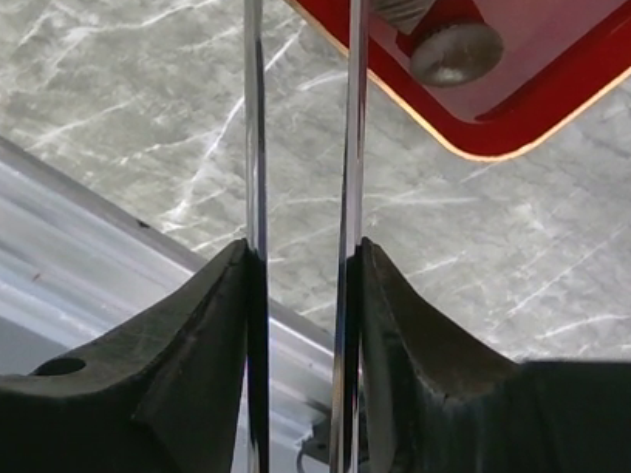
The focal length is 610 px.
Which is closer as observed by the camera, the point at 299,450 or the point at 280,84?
the point at 280,84

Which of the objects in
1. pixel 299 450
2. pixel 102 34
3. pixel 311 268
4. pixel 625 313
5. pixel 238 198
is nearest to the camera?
pixel 102 34

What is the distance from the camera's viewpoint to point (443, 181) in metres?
0.294

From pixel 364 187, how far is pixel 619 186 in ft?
0.431

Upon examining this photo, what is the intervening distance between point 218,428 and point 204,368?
1.7 centimetres

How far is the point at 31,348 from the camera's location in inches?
13.65

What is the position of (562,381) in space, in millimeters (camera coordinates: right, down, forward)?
(14, 8, 34)

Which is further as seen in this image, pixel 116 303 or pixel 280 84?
pixel 116 303

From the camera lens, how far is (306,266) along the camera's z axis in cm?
32.4

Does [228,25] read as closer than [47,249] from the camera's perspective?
Yes

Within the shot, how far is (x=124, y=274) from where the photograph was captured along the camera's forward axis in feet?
1.040

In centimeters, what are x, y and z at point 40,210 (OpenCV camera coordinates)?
(-12.9, -1.2, 28.7)

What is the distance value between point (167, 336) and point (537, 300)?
1.004 ft

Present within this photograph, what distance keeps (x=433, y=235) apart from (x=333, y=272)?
0.186 feet

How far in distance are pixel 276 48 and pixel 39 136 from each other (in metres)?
0.110

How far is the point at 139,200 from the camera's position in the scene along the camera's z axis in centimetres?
28.8

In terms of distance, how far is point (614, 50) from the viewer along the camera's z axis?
242 millimetres

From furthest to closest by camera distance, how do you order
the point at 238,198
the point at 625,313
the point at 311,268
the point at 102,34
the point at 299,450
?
the point at 299,450
the point at 625,313
the point at 311,268
the point at 238,198
the point at 102,34

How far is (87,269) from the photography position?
31.3 cm

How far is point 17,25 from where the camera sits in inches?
9.03

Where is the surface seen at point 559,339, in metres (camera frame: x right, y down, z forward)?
(0.151, 0.063, 0.381)

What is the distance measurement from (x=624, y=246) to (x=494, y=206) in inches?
3.41

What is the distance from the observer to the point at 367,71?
232 mm
